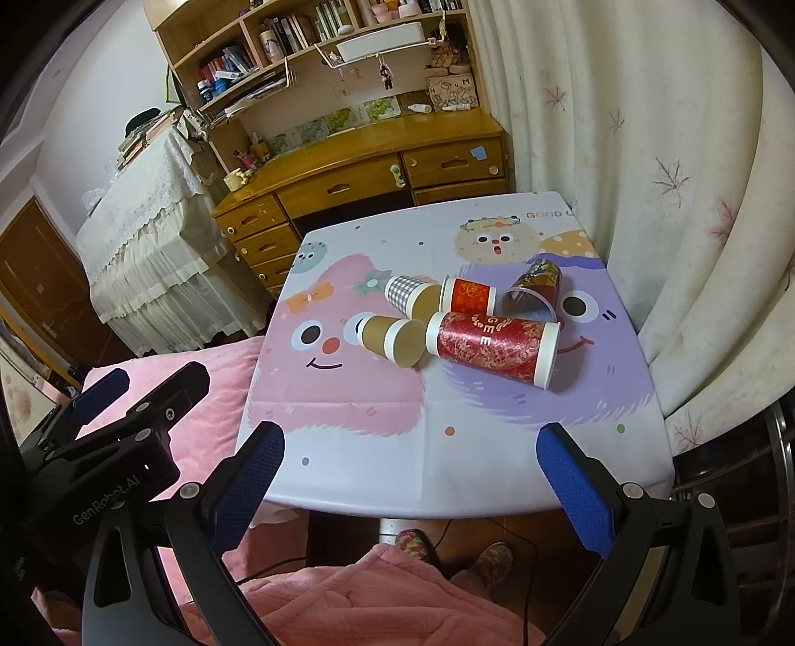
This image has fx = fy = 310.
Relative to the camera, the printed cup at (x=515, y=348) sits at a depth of 14.2 in.
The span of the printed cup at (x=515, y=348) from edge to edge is 2.8 in.
